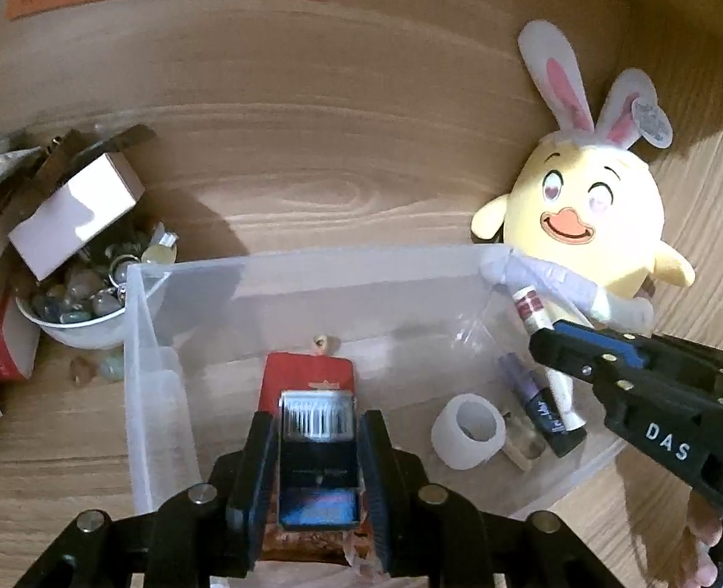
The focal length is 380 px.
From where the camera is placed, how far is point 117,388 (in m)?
0.186

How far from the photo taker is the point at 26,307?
0.486ft

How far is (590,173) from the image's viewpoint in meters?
0.253

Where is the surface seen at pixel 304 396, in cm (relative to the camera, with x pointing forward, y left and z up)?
(12.6, 1.9, -3.5)

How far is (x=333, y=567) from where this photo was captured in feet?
0.464

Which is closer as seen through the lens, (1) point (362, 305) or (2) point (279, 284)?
(2) point (279, 284)

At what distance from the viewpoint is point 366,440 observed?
0.099 meters

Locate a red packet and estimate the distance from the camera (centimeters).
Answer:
(308,376), 21.7 centimeters

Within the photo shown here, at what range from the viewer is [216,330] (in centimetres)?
20.0

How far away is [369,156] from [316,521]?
10.22 inches

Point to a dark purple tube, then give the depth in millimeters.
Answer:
(539, 403), 226 millimeters

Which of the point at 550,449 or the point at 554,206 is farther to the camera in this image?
the point at 554,206

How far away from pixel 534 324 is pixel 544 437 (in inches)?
3.31

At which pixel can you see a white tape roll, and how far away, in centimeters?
[468,431], 19.9 centimeters

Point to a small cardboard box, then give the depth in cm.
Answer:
(75, 213), 14.8 cm

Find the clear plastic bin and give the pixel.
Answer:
(148,360)

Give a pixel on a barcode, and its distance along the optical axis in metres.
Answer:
(317,459), 0.110 metres

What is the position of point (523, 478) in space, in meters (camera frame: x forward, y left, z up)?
(0.200, -0.105, -0.112)

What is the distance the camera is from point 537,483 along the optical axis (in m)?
0.199

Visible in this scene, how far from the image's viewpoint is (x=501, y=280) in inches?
11.18

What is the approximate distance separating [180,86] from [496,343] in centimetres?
29.5

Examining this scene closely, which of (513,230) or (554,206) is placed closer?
(554,206)

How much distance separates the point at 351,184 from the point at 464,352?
15.8 cm
